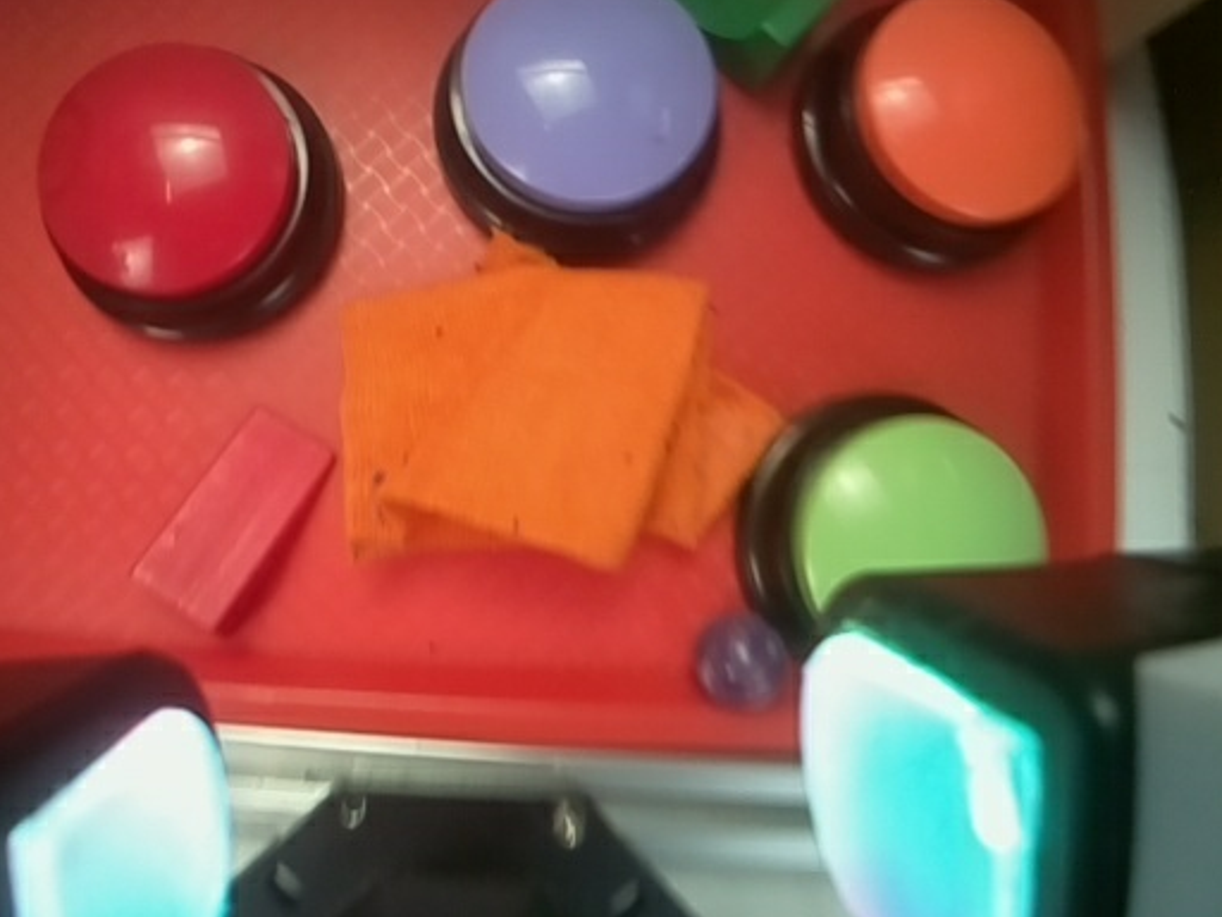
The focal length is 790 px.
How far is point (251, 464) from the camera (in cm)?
23.7
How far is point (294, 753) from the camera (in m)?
0.235
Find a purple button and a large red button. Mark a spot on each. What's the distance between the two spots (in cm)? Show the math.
Purple button: pixel (588, 77), depth ~ 21.9 cm
Large red button: pixel (168, 165), depth ~ 21.2 cm
Offset in the image plane ~ 11.8 cm
Depth offset = 21.9 - 21.2 = 0.7 cm
Total distance = sqrt(offset in the image plane**2 + depth offset**2) = sqrt(11.8**2 + 0.7**2) = 11.8 cm
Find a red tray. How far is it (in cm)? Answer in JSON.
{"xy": [3, 442], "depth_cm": 24.5}
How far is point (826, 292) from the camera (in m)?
0.249
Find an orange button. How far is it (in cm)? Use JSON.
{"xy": [970, 108], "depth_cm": 21.9}
